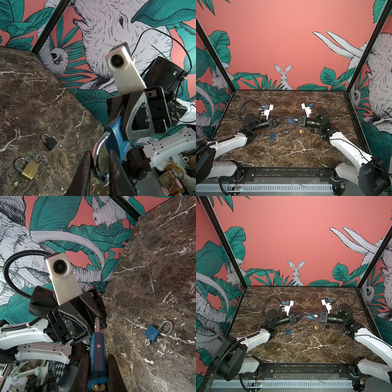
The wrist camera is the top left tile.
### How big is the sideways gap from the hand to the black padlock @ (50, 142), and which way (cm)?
14.9cm to the left or so.

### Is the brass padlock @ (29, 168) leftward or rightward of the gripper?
My answer: left.

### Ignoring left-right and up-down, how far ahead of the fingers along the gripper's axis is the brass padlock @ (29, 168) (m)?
0.104m from the fingertips.

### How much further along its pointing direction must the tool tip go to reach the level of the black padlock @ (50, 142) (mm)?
Estimated 189mm.

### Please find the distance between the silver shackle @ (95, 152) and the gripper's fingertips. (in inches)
It measures 0.4in.

